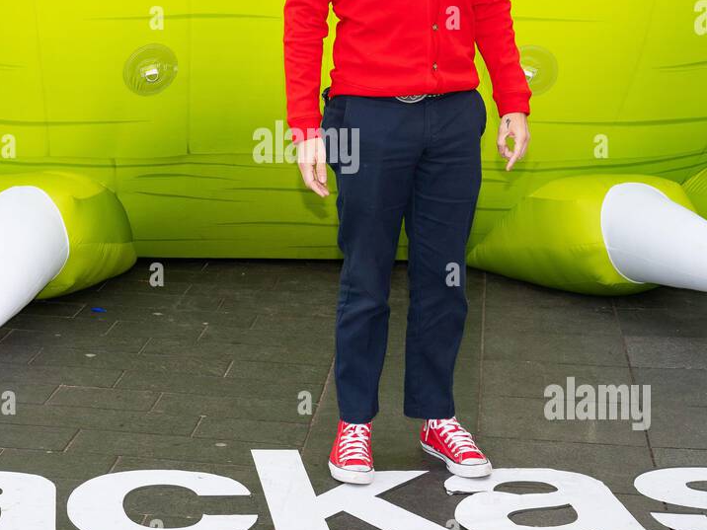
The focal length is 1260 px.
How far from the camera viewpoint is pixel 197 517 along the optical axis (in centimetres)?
331

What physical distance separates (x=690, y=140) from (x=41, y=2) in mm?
2430

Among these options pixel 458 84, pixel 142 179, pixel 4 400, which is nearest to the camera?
pixel 458 84

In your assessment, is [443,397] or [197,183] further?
[197,183]

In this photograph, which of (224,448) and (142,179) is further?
(142,179)

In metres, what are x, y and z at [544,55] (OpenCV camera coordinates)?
(0.67, -0.74, 4.45)

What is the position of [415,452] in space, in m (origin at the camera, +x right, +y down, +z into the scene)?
(0.18, 0.55, 3.74)

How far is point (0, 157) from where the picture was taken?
4592 mm

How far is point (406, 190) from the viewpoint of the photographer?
337cm

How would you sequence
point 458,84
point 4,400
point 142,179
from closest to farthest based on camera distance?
point 458,84 < point 4,400 < point 142,179

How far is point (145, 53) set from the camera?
14.6ft

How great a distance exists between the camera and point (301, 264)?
5.40 meters

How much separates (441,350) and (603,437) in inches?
25.1

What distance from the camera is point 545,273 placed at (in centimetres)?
488

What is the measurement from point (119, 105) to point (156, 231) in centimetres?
66

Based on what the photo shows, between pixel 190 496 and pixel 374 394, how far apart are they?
1.89 feet

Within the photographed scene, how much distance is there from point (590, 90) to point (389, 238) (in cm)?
146

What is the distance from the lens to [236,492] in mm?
3453

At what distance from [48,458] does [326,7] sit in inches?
59.4

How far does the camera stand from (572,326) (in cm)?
473

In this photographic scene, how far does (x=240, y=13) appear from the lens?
446 cm

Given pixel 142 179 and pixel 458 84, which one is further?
pixel 142 179

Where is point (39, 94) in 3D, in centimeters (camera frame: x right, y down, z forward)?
(-112, -61, 446)
